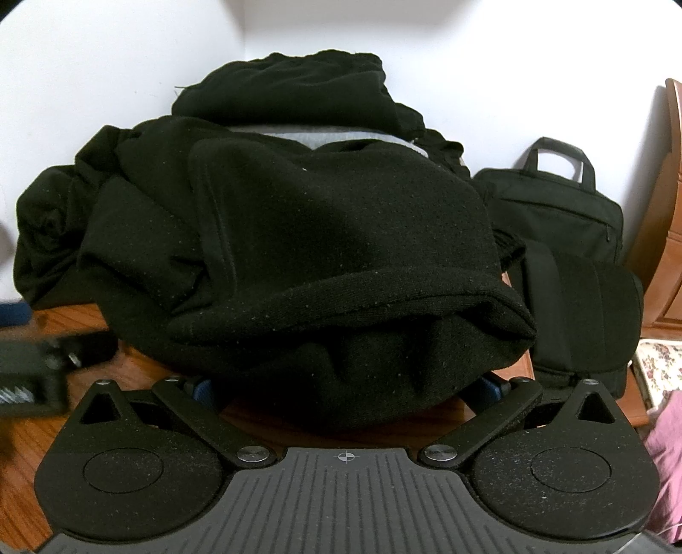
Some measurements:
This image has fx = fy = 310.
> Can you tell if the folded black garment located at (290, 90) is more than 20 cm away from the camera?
Yes.
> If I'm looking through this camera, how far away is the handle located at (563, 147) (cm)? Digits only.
48.3
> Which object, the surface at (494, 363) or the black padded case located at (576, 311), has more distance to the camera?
black padded case located at (576, 311)
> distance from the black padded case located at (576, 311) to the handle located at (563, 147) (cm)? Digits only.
33.2
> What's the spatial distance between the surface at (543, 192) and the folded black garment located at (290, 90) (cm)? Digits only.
48.5
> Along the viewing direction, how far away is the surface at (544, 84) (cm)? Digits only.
42.6
